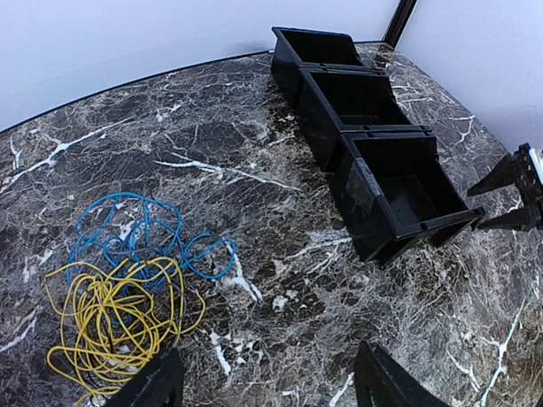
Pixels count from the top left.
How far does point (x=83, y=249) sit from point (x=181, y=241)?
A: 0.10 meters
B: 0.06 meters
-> A
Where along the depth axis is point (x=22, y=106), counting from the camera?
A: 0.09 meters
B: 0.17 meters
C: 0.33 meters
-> C
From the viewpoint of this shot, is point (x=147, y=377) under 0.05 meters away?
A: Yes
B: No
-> B
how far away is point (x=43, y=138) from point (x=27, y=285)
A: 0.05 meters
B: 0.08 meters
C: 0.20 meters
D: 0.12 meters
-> C
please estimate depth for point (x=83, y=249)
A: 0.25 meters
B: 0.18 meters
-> A
